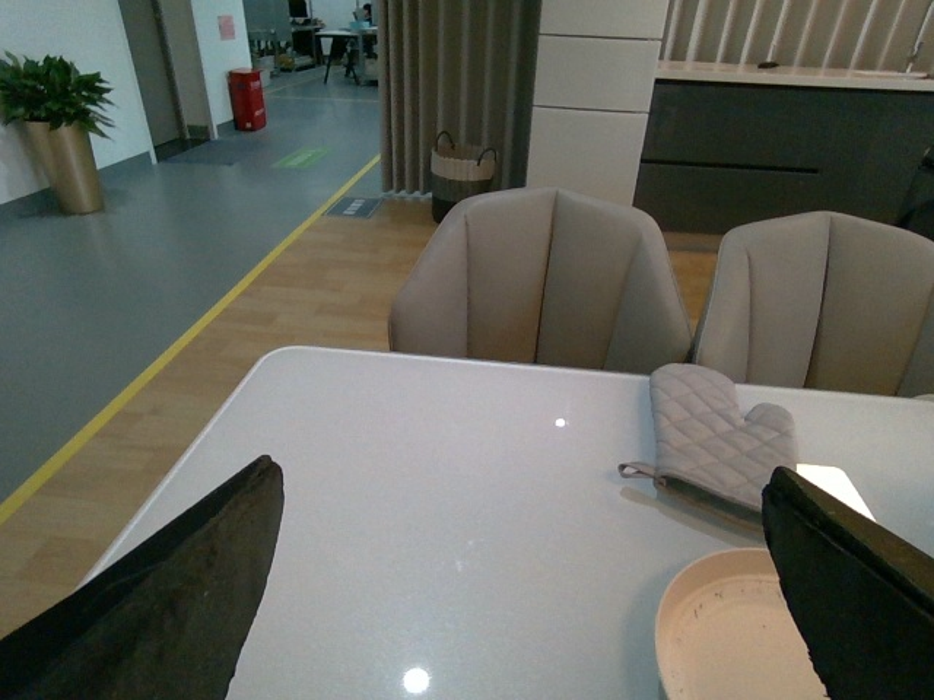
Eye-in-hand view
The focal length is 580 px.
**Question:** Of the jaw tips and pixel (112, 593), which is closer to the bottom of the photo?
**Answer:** Pixel (112, 593).

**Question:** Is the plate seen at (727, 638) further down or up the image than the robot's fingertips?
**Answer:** Down.

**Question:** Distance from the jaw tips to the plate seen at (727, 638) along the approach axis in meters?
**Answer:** Around 0.199 m.

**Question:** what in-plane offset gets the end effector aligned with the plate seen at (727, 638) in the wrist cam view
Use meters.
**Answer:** Right: 0.193 m and down: 0.340 m.

